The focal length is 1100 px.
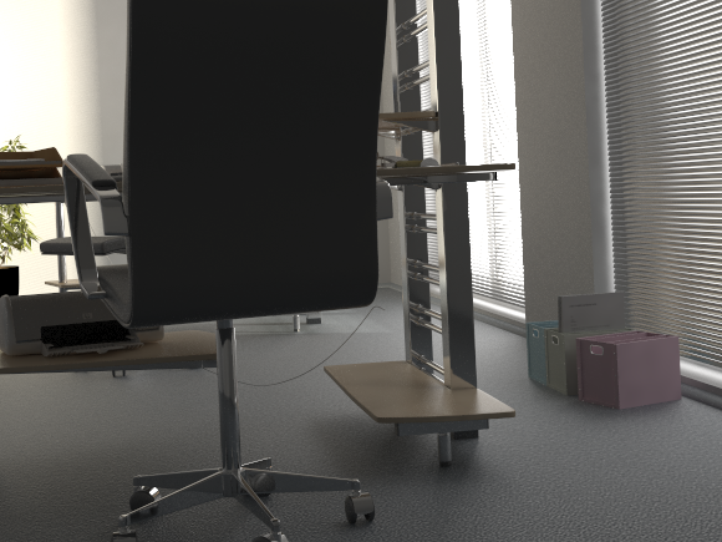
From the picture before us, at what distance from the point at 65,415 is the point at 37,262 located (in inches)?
155

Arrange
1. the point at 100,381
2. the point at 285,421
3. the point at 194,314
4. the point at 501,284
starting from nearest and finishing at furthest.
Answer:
the point at 194,314 → the point at 285,421 → the point at 100,381 → the point at 501,284

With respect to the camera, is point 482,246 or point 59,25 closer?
point 482,246

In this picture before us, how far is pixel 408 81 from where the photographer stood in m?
3.42

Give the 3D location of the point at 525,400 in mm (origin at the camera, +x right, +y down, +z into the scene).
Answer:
(516, 404, 3536)

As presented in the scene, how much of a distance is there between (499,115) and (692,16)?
232 centimetres

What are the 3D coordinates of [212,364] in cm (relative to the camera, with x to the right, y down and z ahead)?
(-39, 24, 289)

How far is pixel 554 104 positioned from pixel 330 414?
5.78 ft

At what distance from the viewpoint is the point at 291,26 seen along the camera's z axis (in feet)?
6.46

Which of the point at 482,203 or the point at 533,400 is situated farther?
the point at 482,203

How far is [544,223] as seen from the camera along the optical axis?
4691 mm

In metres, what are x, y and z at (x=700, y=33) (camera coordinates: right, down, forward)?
(1.05, -0.74, 3.42)

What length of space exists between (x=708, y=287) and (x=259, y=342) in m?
2.30

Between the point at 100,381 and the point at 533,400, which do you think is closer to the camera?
the point at 533,400

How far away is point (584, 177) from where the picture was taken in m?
4.23

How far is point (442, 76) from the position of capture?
296 centimetres

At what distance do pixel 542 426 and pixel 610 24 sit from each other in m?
1.66

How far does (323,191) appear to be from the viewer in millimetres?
2093

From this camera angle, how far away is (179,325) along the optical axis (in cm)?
596

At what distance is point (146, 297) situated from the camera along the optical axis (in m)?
1.97

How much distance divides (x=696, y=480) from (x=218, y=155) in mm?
1338

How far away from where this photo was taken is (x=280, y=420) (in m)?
3.38

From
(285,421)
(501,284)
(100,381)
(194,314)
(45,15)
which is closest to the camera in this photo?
(194,314)
